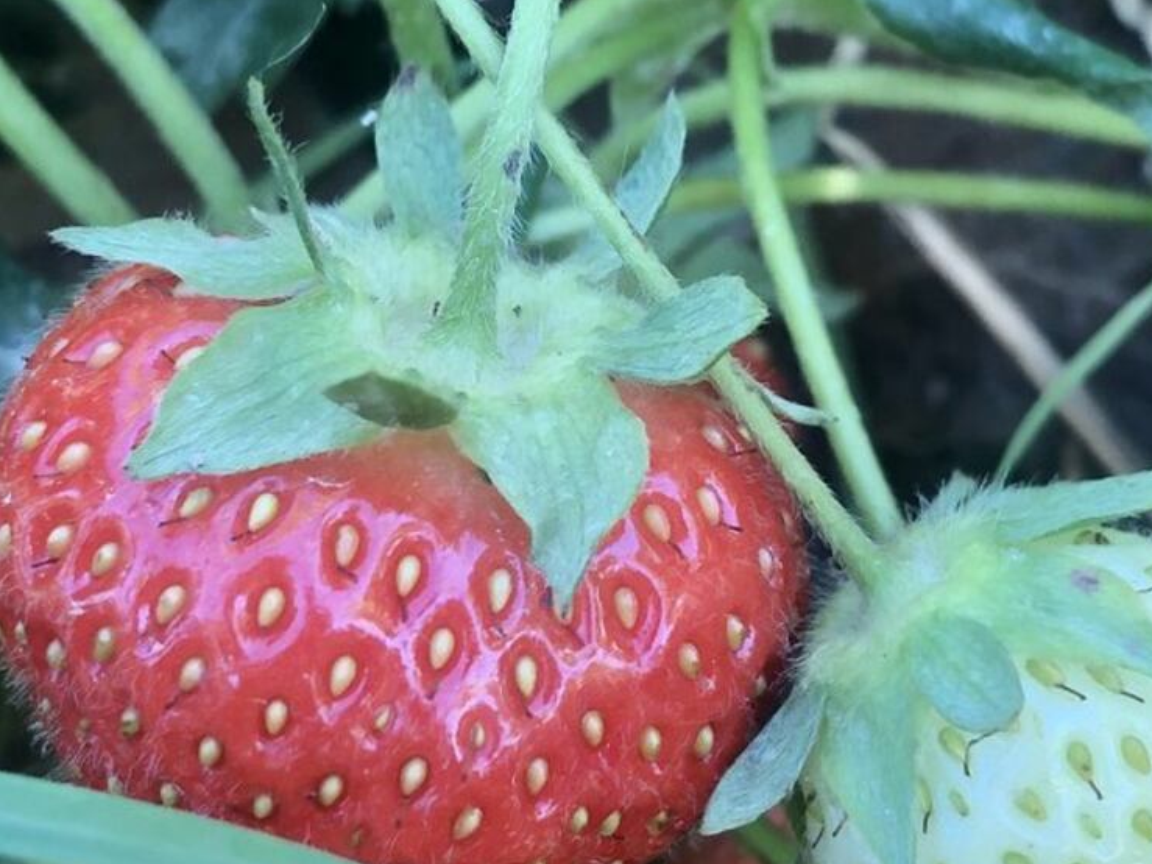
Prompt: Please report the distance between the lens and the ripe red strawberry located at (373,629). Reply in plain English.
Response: The camera depth at the ripe red strawberry located at (373,629) is 14.5 centimetres.

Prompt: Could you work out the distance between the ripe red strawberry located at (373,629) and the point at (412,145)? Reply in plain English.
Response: The ripe red strawberry located at (373,629) and the point at (412,145) sit about 2.0 centimetres from each other.

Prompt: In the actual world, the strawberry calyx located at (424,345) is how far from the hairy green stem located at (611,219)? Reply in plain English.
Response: The estimated distance from the hairy green stem located at (611,219) to the strawberry calyx located at (424,345) is 0.9 centimetres.

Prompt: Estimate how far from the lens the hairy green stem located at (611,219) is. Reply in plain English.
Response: By my estimate, the hairy green stem located at (611,219) is 14.2 centimetres from the camera.

